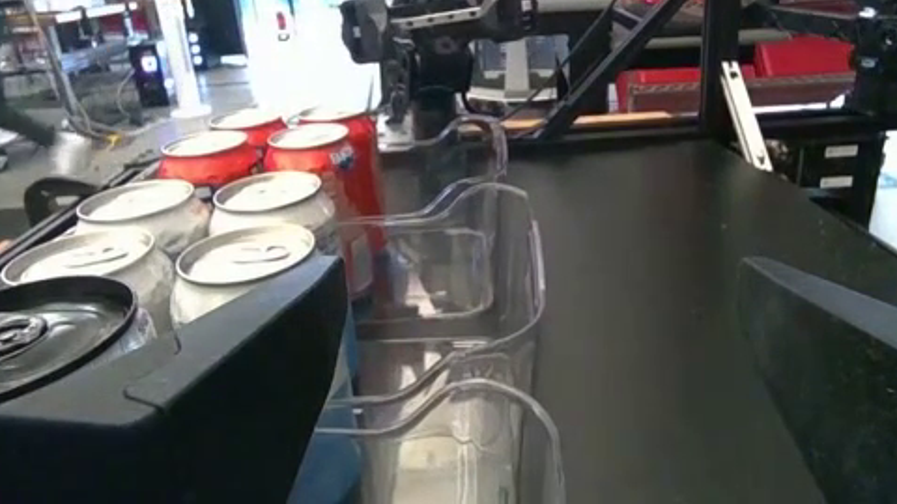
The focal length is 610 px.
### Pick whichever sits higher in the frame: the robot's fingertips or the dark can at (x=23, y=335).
the robot's fingertips

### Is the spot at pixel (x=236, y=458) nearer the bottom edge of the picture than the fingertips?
yes

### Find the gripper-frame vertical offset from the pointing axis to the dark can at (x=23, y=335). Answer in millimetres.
30 mm down

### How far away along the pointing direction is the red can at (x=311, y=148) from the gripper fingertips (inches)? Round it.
roughly 11 in

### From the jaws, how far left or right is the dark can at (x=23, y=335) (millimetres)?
124 mm left

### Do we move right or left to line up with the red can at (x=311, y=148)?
left

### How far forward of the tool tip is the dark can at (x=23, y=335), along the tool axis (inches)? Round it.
roughly 1 in

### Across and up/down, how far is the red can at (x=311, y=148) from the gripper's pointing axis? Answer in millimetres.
135 mm left, 65 mm down

